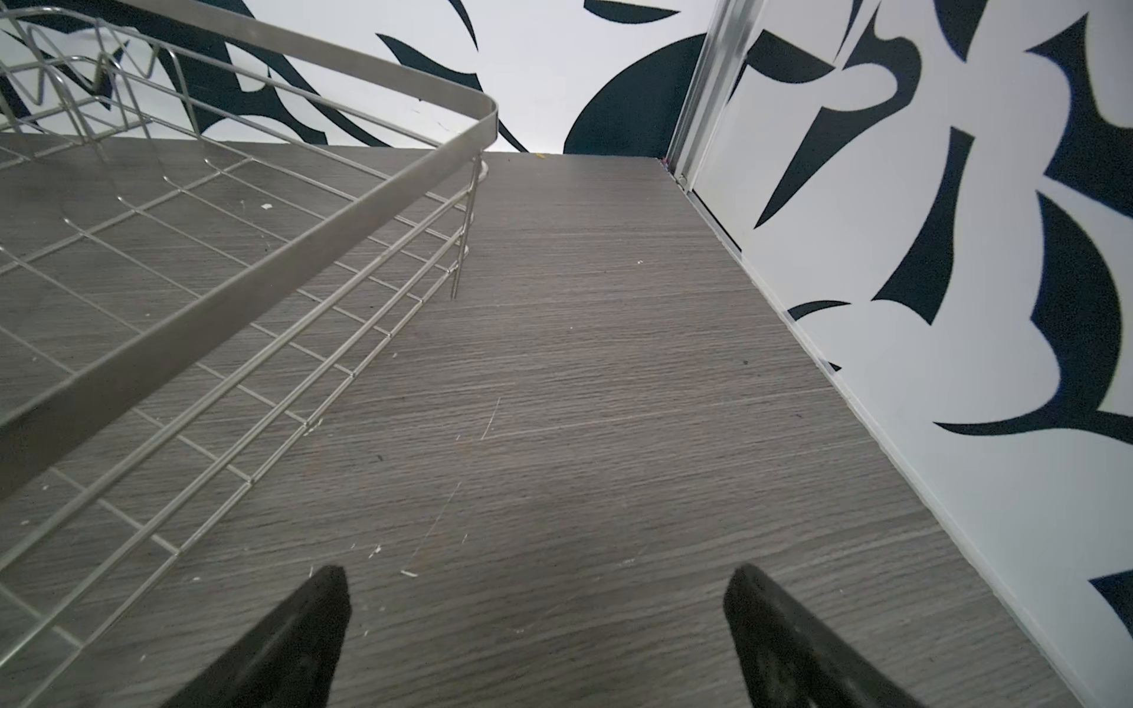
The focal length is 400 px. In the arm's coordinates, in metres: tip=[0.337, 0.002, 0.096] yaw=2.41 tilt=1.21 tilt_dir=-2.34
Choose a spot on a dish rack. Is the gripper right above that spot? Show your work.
Dish rack: pixel (198, 215)
Going straight down, the gripper lands at: (520, 652)
Error right in the picture: about -0.252 m
Error up in the picture: about 0.256 m
Picture right, in the arm's axes = (cos(yaw), sin(yaw)) = (cos(2.41), sin(2.41)) = (-0.744, 0.668)
Picture up, in the arm's axes = (-sin(yaw), cos(yaw)) = (-0.668, -0.744)
Move = error right * picture right + error up * picture up = -0.252 * (-0.744, 0.668) + 0.256 * (-0.668, -0.744) = (0.016, -0.359) m
New position = tip + move = (0.337, 0.002) + (0.016, -0.359) = (0.353, -0.357) m
Length of the move = sqrt(0.016^2 + (-0.359)^2) = 0.359 m
Lined up (within 0.02 m)? 0.359 >= 0.02, so no
